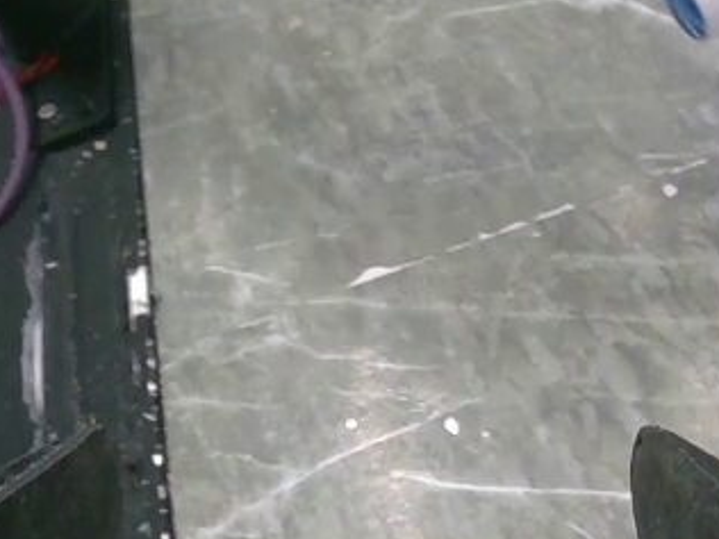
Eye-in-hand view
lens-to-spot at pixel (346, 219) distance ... 44.7 centimeters
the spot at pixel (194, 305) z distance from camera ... 45.3 centimeters
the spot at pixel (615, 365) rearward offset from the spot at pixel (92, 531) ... 22.6 centimeters
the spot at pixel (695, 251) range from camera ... 37.6 centimeters
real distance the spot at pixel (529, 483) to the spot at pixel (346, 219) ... 16.3 centimeters
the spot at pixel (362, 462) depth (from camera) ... 38.0 centimeters
